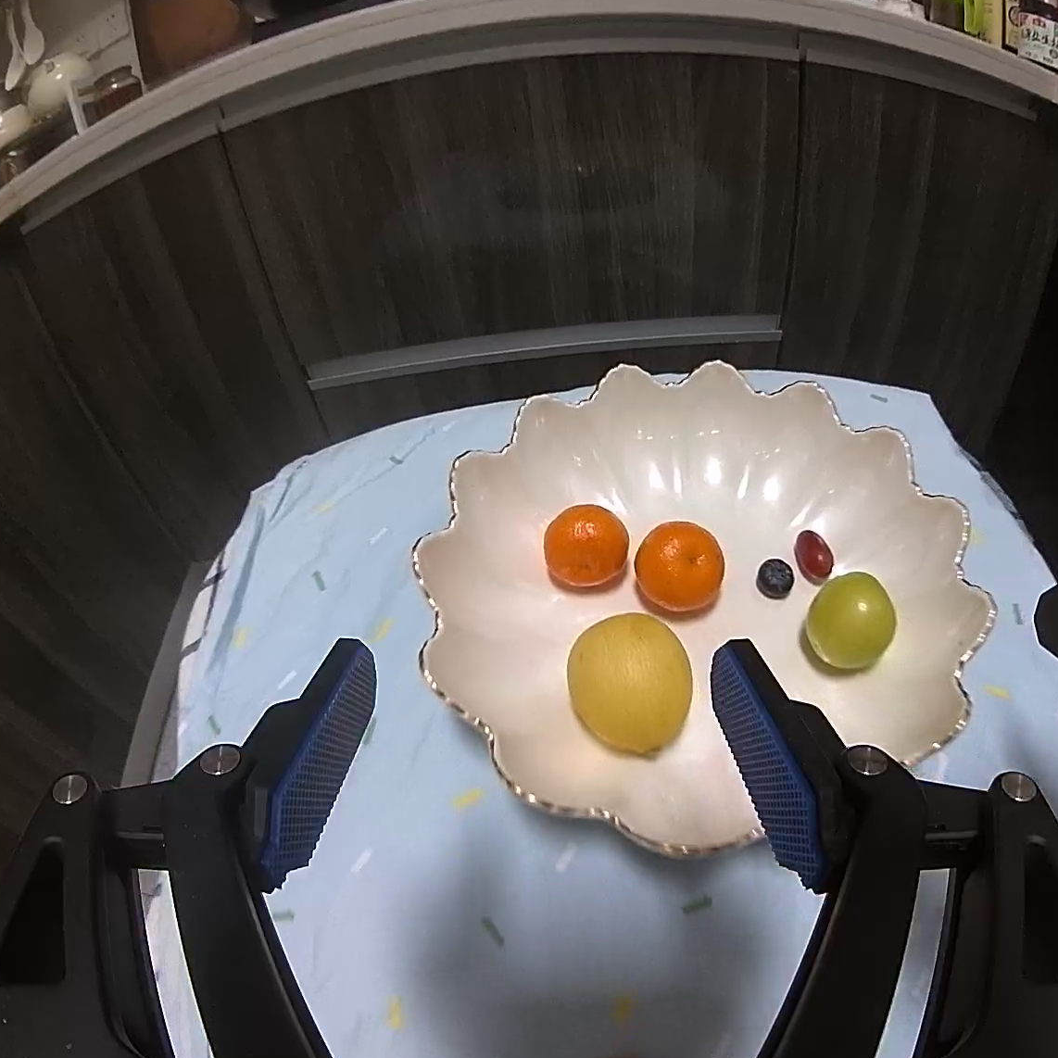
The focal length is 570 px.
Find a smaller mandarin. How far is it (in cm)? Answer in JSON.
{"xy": [587, 540], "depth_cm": 28.8}
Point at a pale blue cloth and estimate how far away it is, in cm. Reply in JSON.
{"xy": [459, 929], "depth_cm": 19.4}
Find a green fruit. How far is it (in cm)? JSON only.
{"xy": [850, 620], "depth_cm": 23.3}
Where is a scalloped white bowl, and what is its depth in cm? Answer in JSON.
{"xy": [726, 457], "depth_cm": 34.0}
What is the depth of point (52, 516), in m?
0.558
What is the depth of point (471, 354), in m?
0.629
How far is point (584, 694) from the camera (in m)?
0.228
